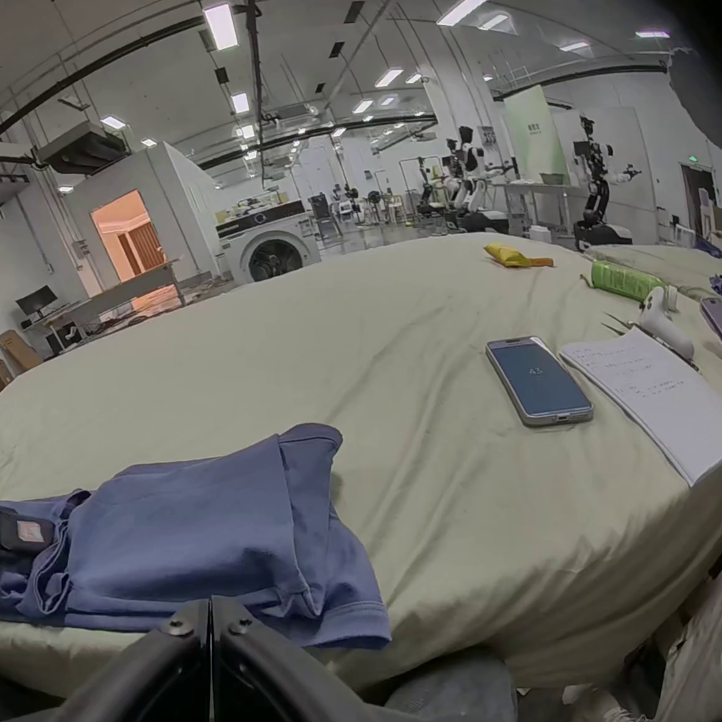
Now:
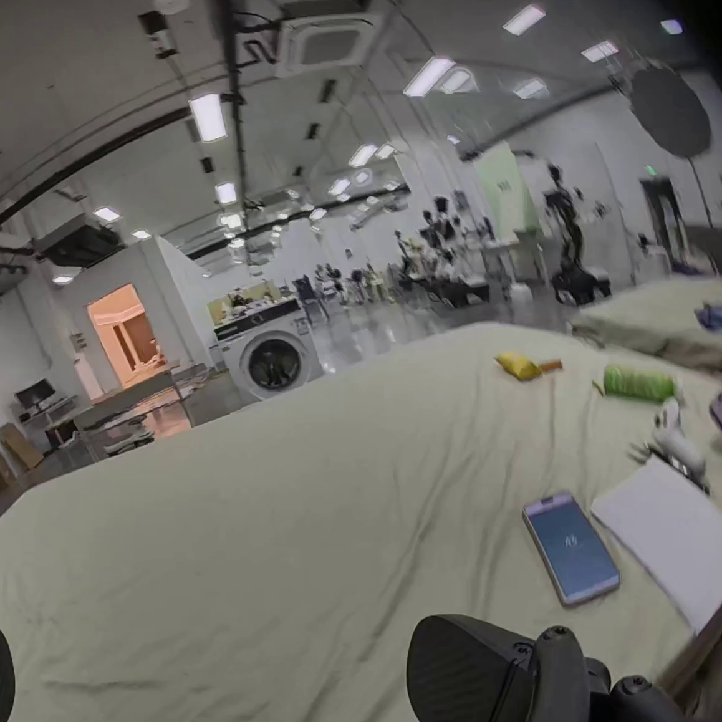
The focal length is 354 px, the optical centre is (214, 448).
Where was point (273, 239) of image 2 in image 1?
[290, 154]
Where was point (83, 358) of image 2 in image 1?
[86, 264]
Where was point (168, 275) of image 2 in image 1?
[176, 182]
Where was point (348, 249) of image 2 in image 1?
[368, 170]
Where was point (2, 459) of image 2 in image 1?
[2, 365]
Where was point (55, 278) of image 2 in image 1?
[58, 186]
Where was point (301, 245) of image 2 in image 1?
[319, 163]
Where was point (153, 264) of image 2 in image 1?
[161, 172]
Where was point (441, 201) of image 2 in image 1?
[466, 131]
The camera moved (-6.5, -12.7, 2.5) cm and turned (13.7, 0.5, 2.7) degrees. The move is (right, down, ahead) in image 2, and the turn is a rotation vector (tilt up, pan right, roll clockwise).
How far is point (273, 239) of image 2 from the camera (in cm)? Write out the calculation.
Same point in image 1: (290, 154)
Lens distortion: too large to triangulate
Depth by eye ≈ 756.7 cm
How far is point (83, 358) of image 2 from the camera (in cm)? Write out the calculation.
Same point in image 1: (86, 264)
Lens distortion: too large to triangulate
Depth by eye ≈ 709.8 cm
